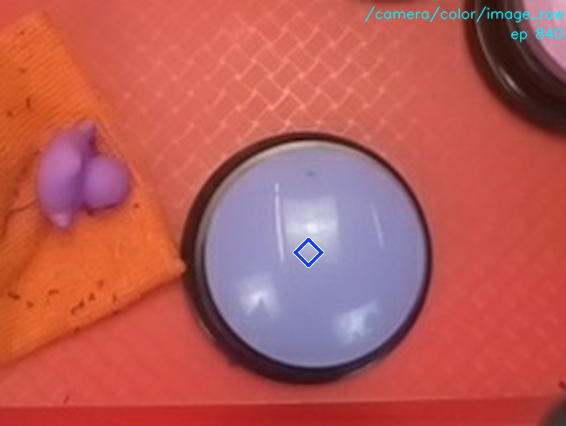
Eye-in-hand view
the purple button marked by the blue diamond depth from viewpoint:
26cm
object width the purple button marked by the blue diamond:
8cm
